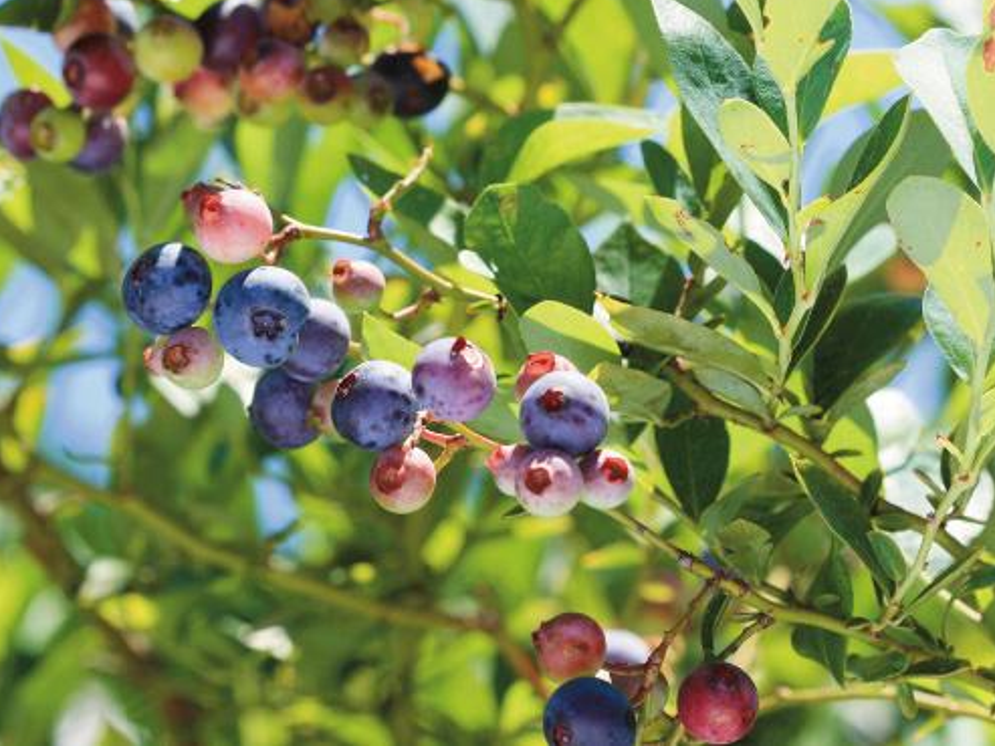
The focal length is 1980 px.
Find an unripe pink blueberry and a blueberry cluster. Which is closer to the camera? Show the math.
Unripe pink blueberry: at (231, 222), depth ≈ 29.4 cm
Blueberry cluster: at (223, 69), depth ≈ 36.9 cm
Depths: 29.4 < 36.9
Answer: unripe pink blueberry
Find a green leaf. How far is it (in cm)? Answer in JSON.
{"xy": [713, 89], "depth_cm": 27.8}
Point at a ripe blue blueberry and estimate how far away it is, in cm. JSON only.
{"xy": [261, 315], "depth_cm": 29.3}
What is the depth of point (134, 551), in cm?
46.5
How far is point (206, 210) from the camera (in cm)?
29.5
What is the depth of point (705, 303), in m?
0.313
